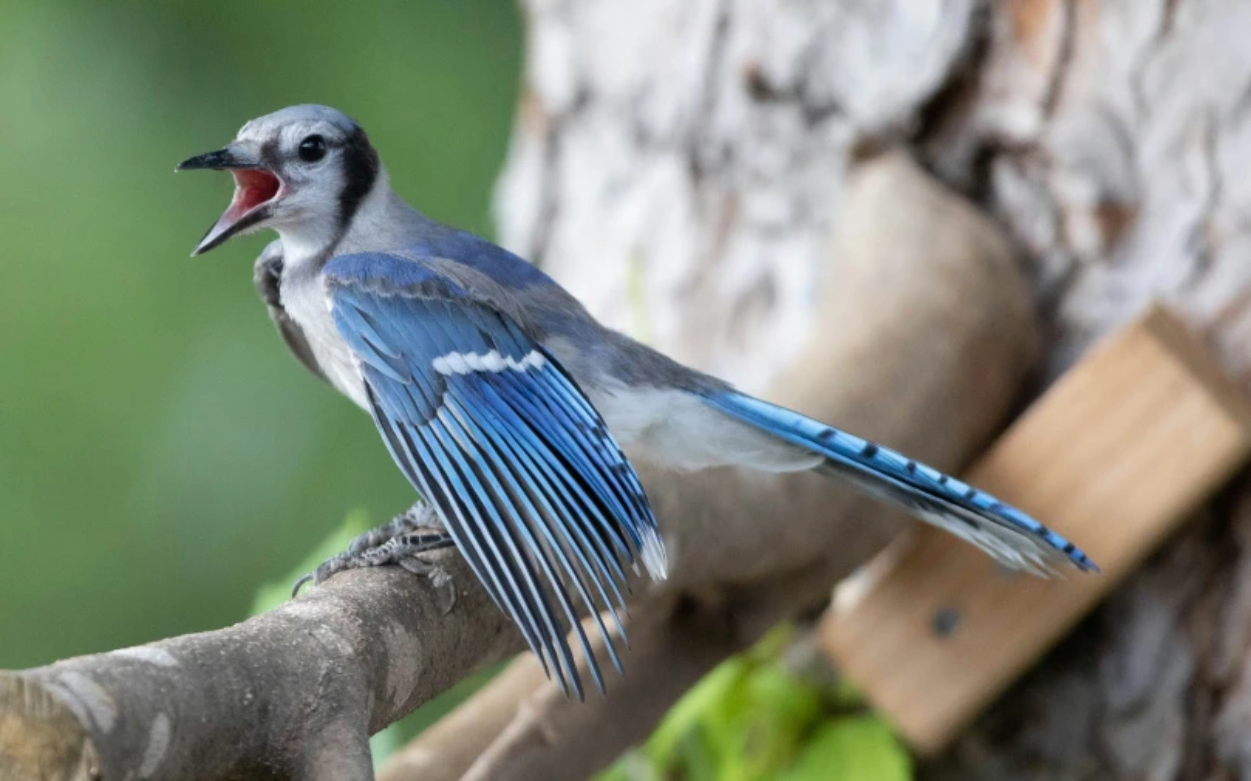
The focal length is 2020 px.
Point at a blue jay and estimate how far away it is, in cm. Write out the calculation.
Position in the image: (524, 396)
Edge pixels: (178, 167), (1094, 569)
Size in pixels = sqrt((1094 - 178)^2 + (569 - 167)^2) = 1000 px
True size ≈ 26.0 cm
Depth = focal length * true size / size in pixels = 2020 * 26.0 / 1000 = 52.5 cm
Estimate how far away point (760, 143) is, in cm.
71.7
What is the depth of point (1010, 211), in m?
0.666
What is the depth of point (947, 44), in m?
0.653
